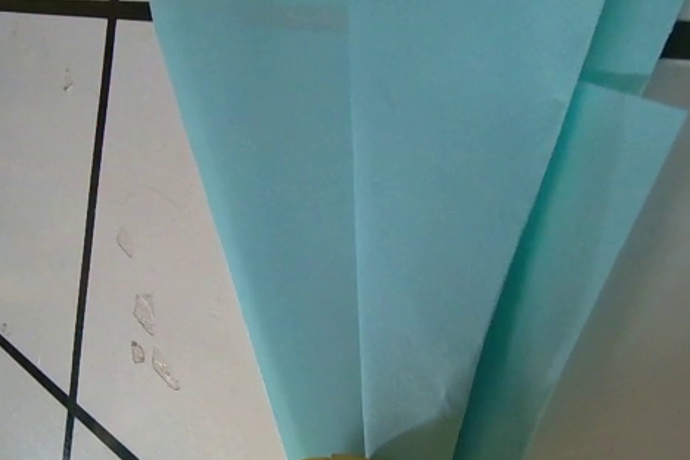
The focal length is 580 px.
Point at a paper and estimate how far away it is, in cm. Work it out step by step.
Pixel: (617, 140)
Endpoints: (507, 277), (590, 311)
Apparent span = √((590 - 507)² + (311 - 277)²) = 90 px
Physical span ≈ 1.1 cm
Depth = focal length · physical span / apparent span = 580 · 1.1 / 90 = 7.1 cm
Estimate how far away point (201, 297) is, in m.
0.12
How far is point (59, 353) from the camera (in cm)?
15.8
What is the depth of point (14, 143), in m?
0.17
